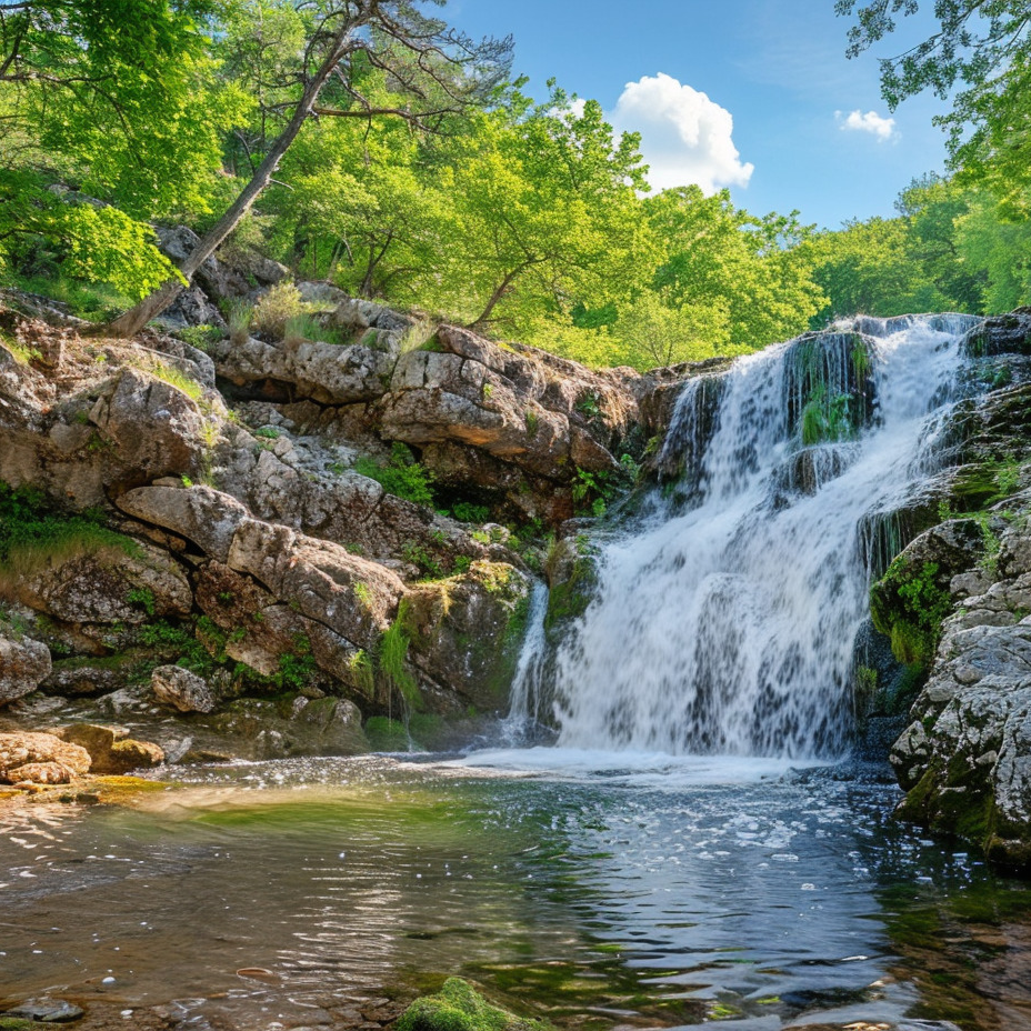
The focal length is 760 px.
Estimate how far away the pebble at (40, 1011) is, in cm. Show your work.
Edge pixels: (11, 1008), (82, 1015)
Physical span ≈ 24.3 cm
Span in the image = √((82 − 11)² + (1015 − 1008)²) = 71 px
Depth = focal length × physical span / span in the image = 760 × 24.3 / 71 = 260.1 cm
